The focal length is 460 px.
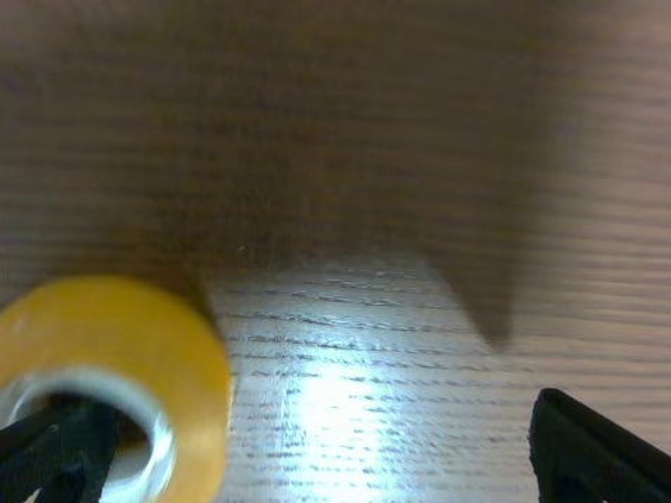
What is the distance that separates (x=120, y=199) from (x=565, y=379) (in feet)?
0.368

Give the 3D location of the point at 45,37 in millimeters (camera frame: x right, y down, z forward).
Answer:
(-50, -37, 76)

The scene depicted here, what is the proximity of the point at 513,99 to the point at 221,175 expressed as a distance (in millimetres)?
60

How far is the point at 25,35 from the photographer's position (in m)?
0.075

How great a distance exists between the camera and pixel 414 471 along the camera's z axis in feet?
0.389

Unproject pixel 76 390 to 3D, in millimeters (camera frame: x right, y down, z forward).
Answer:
(-45, 24, 76)

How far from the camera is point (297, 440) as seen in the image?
11.0 cm

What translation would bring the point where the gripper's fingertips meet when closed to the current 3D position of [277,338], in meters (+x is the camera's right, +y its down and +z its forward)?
(-0.009, -0.015, 0.006)

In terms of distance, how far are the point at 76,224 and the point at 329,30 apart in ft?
0.199

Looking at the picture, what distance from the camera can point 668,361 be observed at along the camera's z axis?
11.9 cm

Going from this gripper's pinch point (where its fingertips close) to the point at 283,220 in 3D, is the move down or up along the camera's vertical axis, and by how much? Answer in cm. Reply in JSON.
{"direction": "up", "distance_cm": 4.0}

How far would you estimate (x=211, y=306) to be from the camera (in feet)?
0.315

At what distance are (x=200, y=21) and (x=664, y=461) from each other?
3.98 inches

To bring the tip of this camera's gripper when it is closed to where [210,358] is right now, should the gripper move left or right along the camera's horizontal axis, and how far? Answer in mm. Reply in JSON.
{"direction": "left", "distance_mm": 19}

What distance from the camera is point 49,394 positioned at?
76mm

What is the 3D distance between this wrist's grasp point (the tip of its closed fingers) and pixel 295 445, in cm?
2.1

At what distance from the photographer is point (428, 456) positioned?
0.386ft

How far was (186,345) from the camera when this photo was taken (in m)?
0.080

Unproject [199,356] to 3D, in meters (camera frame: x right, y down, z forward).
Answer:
(-0.025, 0.019, 0.082)

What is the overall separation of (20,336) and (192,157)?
0.043 meters

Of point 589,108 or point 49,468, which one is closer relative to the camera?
point 49,468

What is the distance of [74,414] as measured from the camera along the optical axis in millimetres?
79

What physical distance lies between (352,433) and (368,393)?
0.040 feet

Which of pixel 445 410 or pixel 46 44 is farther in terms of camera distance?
pixel 445 410
